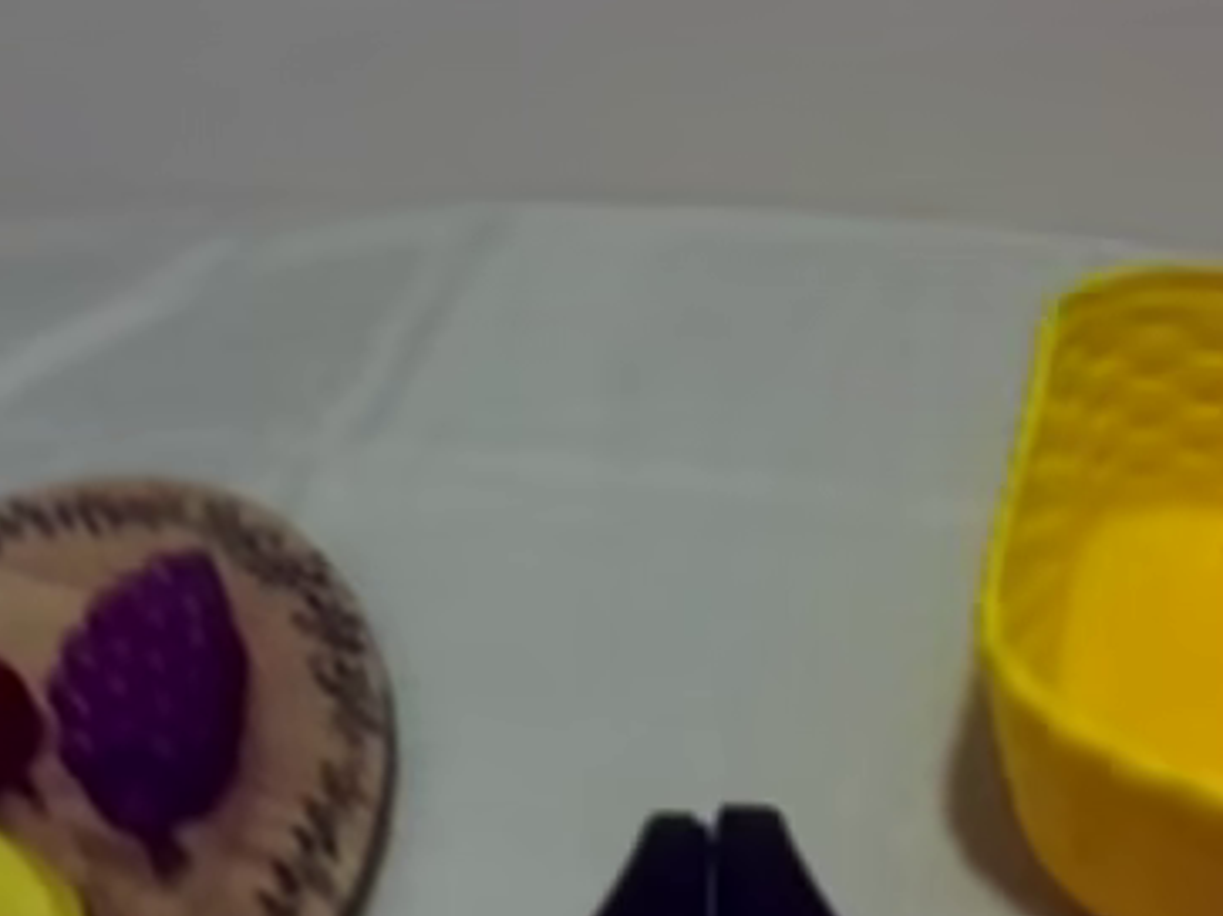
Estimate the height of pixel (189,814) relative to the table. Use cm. It's 1.6 cm up.
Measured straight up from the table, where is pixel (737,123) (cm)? It's 4.2 cm up.
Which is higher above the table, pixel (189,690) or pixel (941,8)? Pixel (941,8) is higher.
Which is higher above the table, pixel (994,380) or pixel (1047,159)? It's pixel (1047,159).
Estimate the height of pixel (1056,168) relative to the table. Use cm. It's 3.0 cm up.
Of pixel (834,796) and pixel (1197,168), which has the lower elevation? Pixel (834,796) is lower.
